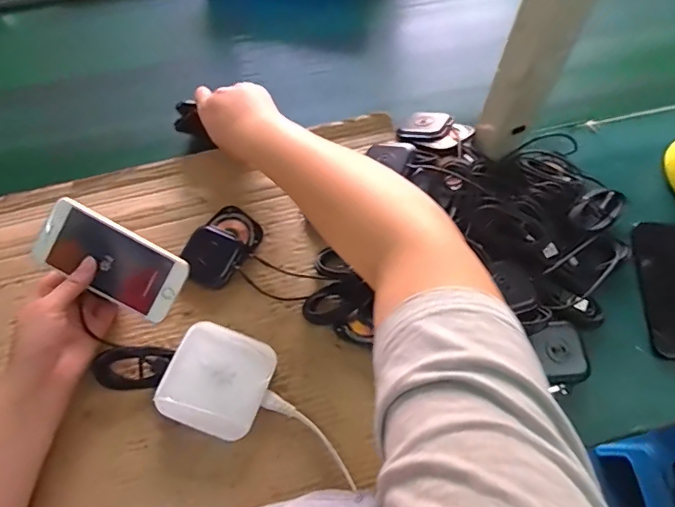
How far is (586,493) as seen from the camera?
0.194 m

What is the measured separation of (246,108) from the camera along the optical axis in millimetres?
480

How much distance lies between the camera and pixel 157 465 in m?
0.436

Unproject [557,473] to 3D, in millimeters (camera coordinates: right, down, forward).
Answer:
(87, 87, 193)

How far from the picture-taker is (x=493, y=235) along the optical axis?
1.632ft

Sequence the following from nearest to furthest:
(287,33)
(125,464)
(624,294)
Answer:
(125,464)
(624,294)
(287,33)

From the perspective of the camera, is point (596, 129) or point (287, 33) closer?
point (596, 129)

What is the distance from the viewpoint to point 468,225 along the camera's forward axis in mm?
497

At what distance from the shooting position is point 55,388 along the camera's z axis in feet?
1.359

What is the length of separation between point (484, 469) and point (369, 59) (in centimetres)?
59.8

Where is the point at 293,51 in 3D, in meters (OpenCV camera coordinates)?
(-0.061, -0.280, 0.670)

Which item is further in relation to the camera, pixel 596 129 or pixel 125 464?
pixel 596 129

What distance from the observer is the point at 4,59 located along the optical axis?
72.6 centimetres

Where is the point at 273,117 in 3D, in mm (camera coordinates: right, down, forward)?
(-60, -128, 458)

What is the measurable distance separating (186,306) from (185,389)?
3.59 inches

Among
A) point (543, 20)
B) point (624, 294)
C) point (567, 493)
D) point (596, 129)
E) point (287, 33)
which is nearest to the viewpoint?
point (567, 493)

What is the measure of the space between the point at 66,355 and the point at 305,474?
0.234 m

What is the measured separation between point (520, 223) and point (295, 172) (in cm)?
23.2

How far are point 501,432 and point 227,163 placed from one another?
0.442 meters

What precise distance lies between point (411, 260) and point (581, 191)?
0.958 ft

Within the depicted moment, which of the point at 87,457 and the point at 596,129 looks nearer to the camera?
the point at 87,457

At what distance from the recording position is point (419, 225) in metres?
0.317

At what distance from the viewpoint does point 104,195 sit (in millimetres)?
556
